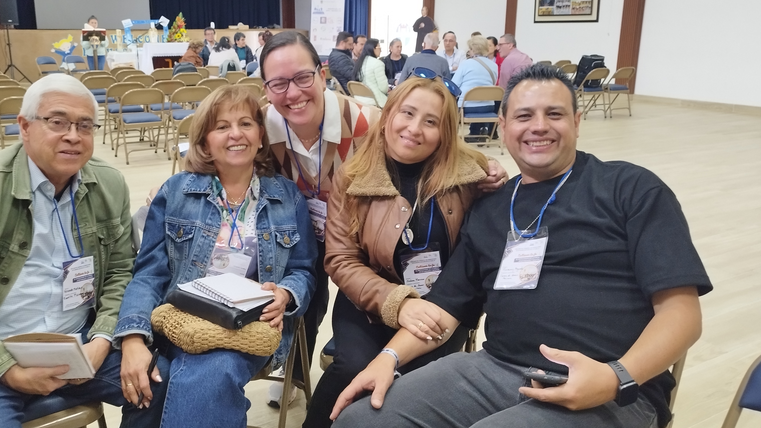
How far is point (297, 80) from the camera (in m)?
1.601
